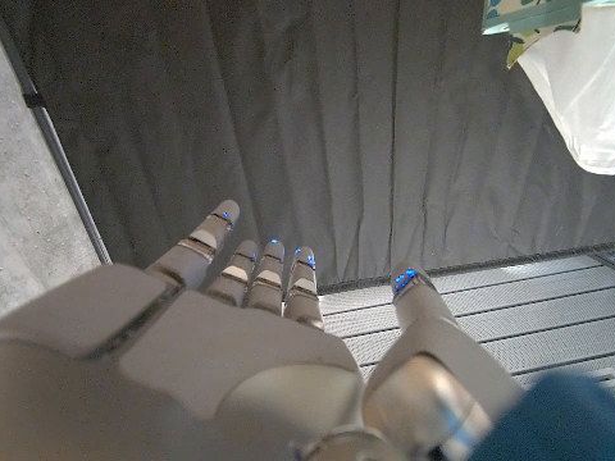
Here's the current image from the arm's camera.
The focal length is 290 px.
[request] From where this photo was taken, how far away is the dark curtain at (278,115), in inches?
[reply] 26
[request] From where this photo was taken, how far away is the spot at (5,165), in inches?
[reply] 21
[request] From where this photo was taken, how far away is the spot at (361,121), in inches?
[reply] 27
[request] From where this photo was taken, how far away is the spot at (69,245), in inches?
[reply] 26
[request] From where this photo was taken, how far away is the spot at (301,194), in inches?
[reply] 29
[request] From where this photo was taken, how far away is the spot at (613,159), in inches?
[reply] 6
